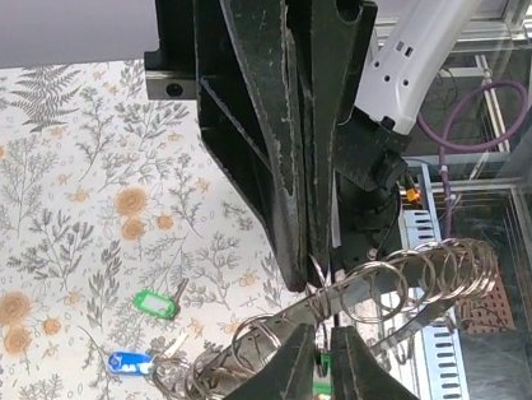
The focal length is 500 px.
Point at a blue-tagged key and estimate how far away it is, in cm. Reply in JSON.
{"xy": [122, 362], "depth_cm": 52.0}
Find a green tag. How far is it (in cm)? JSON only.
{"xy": [152, 303], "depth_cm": 55.7}
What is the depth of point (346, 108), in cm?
19.5
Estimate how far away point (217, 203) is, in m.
0.61
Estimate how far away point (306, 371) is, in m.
0.12
